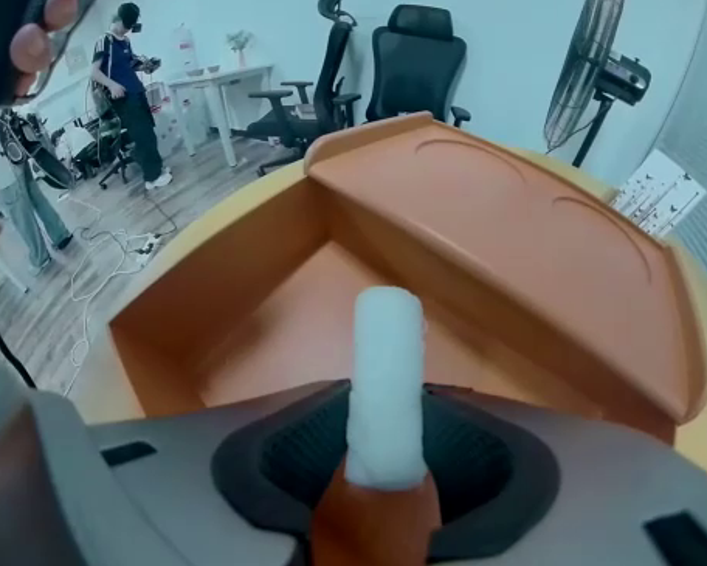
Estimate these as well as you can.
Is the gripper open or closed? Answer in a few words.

Closed around an object

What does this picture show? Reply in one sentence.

A gripper holds a white cylindrical object in front of an open orange-brown box, with office chairs, a fan and people in the room behind.

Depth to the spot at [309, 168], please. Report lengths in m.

Its depth is about 0.136m.

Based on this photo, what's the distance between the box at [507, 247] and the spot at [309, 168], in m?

It comes to 0.122m.

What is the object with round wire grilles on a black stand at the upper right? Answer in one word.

Fan

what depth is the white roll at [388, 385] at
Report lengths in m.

About 0.097m from the camera.

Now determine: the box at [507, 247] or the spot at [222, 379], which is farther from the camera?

The spot at [222, 379] is the more distant one.

